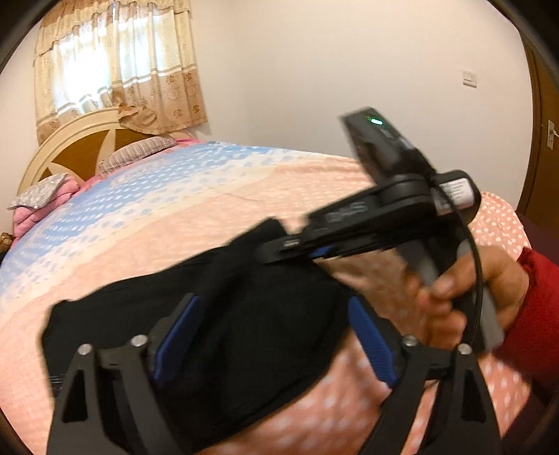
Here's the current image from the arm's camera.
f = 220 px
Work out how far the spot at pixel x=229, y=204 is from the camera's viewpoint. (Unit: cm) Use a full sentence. Along the camera's viewing axis, the spot at pixel x=229, y=204 is 42.2 centimetres out.
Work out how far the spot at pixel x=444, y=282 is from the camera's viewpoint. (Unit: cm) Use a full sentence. Along the camera's viewing axis, the spot at pixel x=444, y=282 is 11.2 centimetres out.
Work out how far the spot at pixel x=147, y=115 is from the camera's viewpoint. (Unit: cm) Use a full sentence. Along the camera's viewing axis, the spot at pixel x=147, y=115 is 124.7 centimetres out.
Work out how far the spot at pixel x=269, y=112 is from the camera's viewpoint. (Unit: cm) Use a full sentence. Along the camera's viewing axis, the spot at pixel x=269, y=112 is 153.0 centimetres out.
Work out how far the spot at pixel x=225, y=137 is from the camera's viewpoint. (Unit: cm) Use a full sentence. Along the camera's viewing axis, the spot at pixel x=225, y=137 is 183.5 centimetres out.
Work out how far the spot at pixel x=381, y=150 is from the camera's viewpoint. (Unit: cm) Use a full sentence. Along the camera's viewing axis, the spot at pixel x=381, y=150 is 13.1 centimetres out.
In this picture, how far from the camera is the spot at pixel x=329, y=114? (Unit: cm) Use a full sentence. From the viewpoint of this photo, the spot at pixel x=329, y=114 is 118.7 centimetres away.
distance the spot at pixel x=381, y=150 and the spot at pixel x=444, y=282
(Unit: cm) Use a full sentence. Measured point to point, the spot at pixel x=381, y=150 and the spot at pixel x=444, y=282 are 10.5 centimetres apart.
